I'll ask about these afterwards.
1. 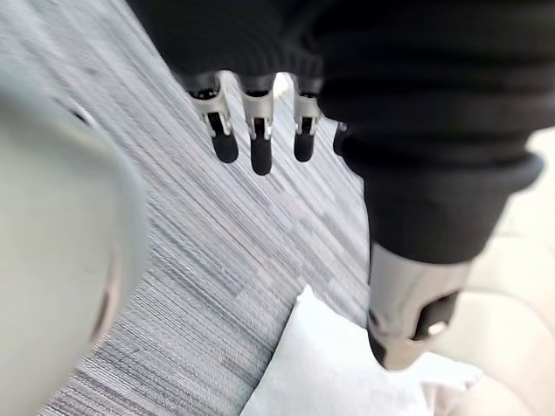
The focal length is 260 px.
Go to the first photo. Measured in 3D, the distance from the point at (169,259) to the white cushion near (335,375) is 40 centimetres.
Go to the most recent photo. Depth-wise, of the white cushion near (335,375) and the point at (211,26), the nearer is the point at (211,26).
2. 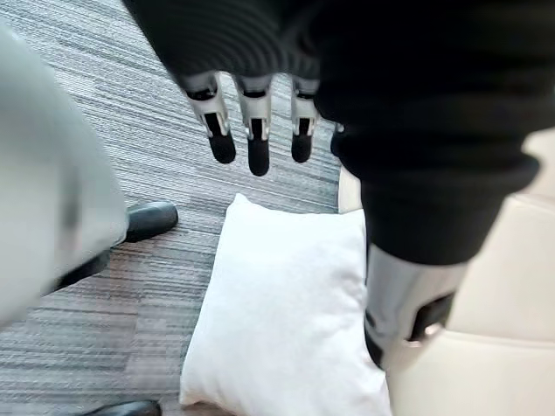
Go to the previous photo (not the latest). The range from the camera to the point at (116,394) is 47 centimetres.
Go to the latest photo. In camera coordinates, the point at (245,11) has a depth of 6 centimetres.
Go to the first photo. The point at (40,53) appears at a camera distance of 48 centimetres.
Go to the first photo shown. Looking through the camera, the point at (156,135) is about 57 centimetres away.
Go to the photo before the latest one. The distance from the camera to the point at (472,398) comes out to 47 centimetres.
